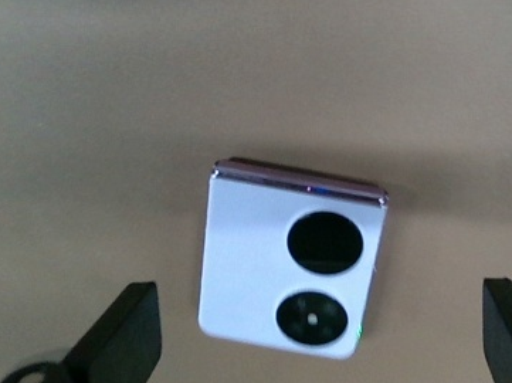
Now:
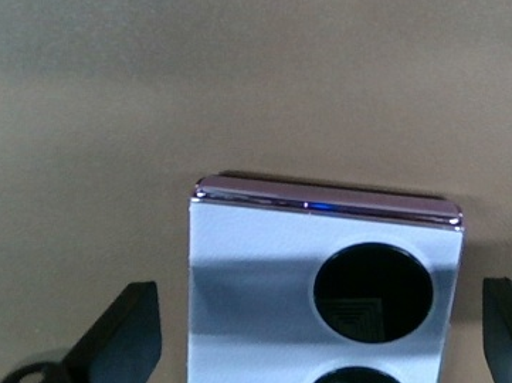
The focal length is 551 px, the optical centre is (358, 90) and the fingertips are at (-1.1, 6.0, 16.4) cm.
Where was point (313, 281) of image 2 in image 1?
[287, 233]
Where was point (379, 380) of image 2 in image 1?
[326, 300]
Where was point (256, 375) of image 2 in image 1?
[245, 293]
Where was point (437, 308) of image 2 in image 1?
[366, 255]
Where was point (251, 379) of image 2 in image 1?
[242, 296]
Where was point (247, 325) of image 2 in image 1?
[242, 261]
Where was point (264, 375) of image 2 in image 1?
[251, 294]
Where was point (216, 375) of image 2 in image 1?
[219, 292]
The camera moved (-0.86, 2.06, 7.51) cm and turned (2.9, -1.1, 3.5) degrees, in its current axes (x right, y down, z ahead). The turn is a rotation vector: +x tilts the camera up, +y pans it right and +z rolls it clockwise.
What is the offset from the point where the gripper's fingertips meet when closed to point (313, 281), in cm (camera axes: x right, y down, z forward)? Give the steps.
In image 1: (287, 233)
Lens distortion: small
Corrected for the turn = (287, 233) rotated by (-2.9, 1.1, -3.5) degrees = (307, 267)
Parallax in y = 267 − 281 = -14 px
Pixels from centre = 267 − 90 = 177 px
Depth = (focal length × move down − pixels from centre × move ahead) / parallax = (551 × 2.06 − 177 × 7.51) / (-14) = (1135.06 − 1329.27) / (-14) = -194.21 / (-14) = 13.9 cm
Right of the camera = (x − centre x) × depth / focal length = (313 − 358) × 13.9 / 551 = -1.1 cm
Down from the camera = (y − centre y) × depth / focal length = (281 − 90) × 13.9 / 551 = 4.8 cm
From the fingertips = (right, down, depth) − fingertips = (-1.1, 4.8, 13.9) − (-1.1, 6.0, 16.4) = (0.0, -1.2, -2.5) cm
Would the fingertips close on that exact spot? maybe
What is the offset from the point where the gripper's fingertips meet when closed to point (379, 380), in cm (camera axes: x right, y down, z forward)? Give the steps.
In image 1: (326, 300)
Lens distortion: small
Corrected for the turn = (326, 300) rotated by (-2.9, 1.1, -3.5) degrees = (350, 334)
Parallax in y = 334 − 380 = -46 px
Pixels from centre = 334 − 90 = 244 px
Depth = (focal length × move down − pixels from centre × move ahead) / parallax = (551 × 2.06 − 244 × 7.51) / (-46) = (1135.06 − 1832.44) / (-46) = -697.38 / (-46) = 15.2 cm
Right of the camera = (x − centre x) × depth / focal length = (379 − 358) × 15.2 / 551 = 0.6 cm
Down from the camera = (y − centre y) × depth / focal length = (380 − 90) × 15.2 / 551 = 8.0 cm
From the fingertips = (right, down, depth) − fingertips = (0.6, 8.0, 15.2) − (-1.1, 6.0, 16.4) = (1.7, 2.0, -1.2) cm
Would the fingertips close on that exact spot? no
